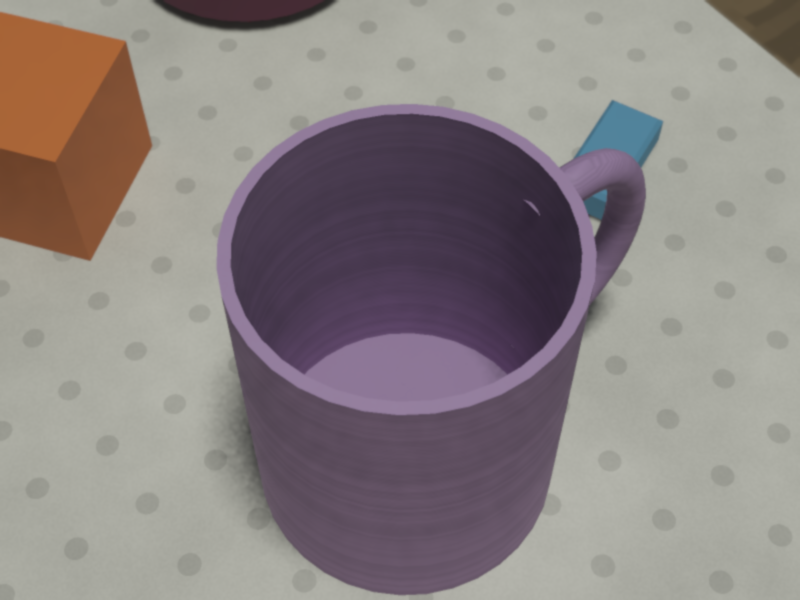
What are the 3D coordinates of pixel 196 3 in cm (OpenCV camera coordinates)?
(-6.9, -10.1, 44.0)

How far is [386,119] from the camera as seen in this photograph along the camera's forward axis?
0.298m

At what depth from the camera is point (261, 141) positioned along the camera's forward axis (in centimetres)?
42.2

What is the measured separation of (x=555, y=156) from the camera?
0.418 metres

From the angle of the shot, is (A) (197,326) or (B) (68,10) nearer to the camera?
(A) (197,326)

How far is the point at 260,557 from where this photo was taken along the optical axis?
34.4 cm

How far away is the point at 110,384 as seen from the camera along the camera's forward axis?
0.372 metres

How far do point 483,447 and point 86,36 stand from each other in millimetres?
189

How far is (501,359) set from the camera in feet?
1.202

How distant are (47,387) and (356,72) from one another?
0.491ft

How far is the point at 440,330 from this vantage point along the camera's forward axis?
373 millimetres

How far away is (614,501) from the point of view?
1.155 feet

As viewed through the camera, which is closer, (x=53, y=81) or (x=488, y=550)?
(x=488, y=550)

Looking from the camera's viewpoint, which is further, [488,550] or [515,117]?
[515,117]

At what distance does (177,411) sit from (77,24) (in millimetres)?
160

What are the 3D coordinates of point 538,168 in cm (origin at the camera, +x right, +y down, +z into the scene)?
(3.1, -3.0, 29.0)

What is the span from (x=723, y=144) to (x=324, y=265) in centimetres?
15.7
